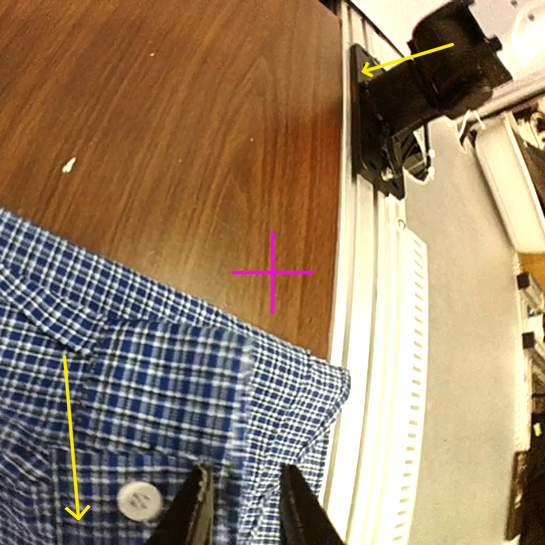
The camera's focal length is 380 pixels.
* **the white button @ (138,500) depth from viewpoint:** 0.111 m.
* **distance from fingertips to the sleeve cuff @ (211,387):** 0.041 m.
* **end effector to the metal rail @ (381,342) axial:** 0.170 m.
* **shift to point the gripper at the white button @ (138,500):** 0.036 m to the left, then 0.025 m down.
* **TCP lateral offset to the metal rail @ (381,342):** 0.102 m to the right.
